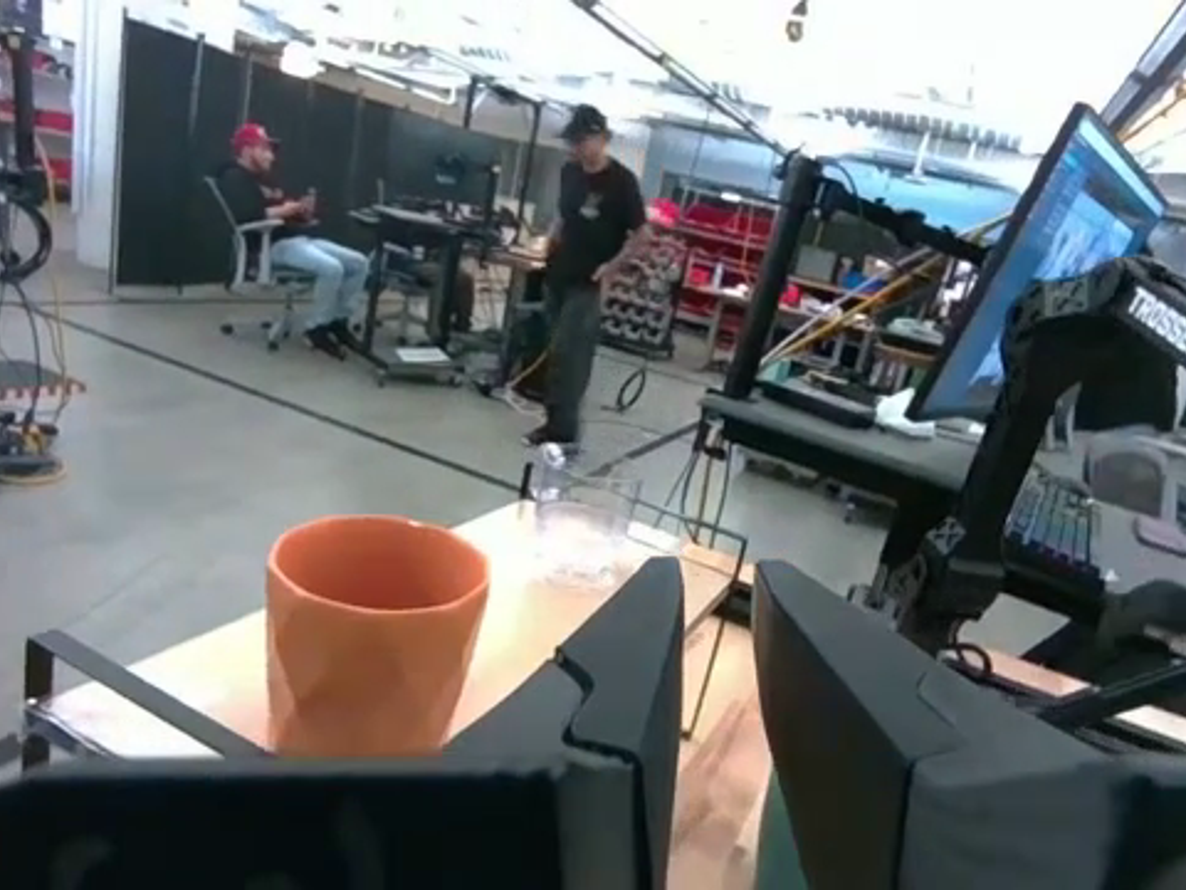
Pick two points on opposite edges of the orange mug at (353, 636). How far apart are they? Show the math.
Real size ~ 7.4 cm
Endpoints: (268, 636), (475, 636)
Apparent size = 475 - 268 = 207 px
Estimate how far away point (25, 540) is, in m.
2.32
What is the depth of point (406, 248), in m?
4.69
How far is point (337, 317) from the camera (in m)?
4.73
